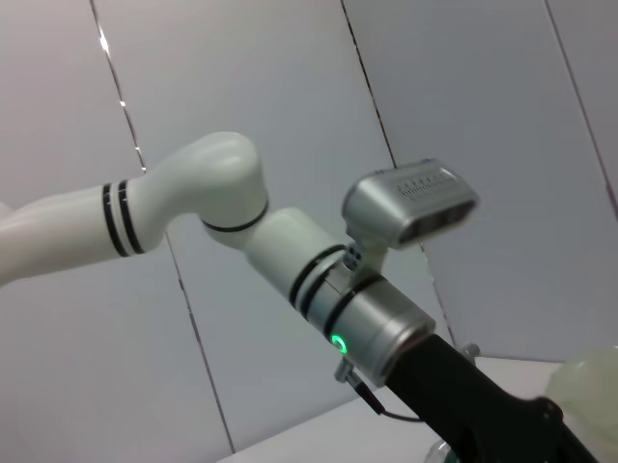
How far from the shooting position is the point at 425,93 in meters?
0.869

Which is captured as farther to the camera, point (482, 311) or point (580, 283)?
point (482, 311)

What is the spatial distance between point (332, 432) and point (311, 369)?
0.128 metres

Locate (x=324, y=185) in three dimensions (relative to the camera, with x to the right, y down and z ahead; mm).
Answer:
(15, -77, 949)

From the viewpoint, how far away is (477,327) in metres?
0.921

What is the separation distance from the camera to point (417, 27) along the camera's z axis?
0.842m

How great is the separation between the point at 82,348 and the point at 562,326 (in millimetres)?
631

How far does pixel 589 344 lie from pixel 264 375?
0.447 metres

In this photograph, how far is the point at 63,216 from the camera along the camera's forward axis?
0.445 m

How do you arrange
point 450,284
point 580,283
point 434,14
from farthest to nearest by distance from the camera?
point 450,284, point 434,14, point 580,283

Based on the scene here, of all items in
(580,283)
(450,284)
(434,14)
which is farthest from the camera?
(450,284)

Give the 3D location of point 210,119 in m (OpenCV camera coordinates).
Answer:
(-0.161, -0.174, 0.894)

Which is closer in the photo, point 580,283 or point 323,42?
point 580,283

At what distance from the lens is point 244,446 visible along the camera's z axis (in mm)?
851

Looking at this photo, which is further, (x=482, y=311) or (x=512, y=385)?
(x=482, y=311)

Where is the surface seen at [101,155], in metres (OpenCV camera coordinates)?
(-0.302, -0.109, 0.832)

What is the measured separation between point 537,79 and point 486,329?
1.296 feet

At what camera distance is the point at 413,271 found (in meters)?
0.989

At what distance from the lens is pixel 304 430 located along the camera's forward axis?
2.758 feet

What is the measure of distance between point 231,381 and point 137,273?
8.17 inches

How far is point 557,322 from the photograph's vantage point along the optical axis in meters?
0.758

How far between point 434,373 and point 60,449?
0.592 m

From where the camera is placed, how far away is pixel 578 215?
2.222 ft
